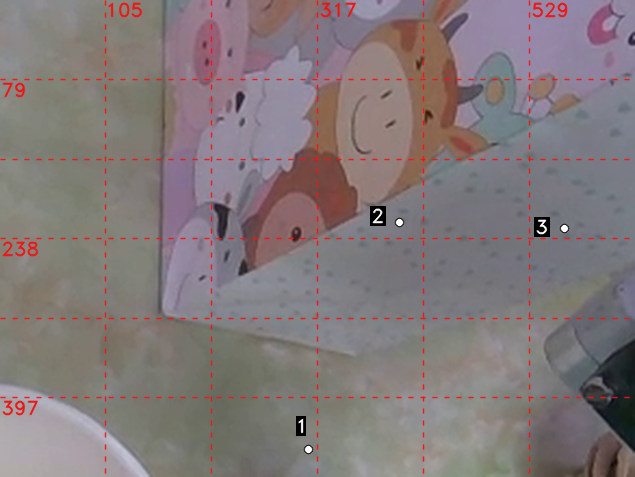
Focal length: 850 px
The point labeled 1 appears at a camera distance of 15 inches.
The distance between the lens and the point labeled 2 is 11 inches.
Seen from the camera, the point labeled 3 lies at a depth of 12 inches.
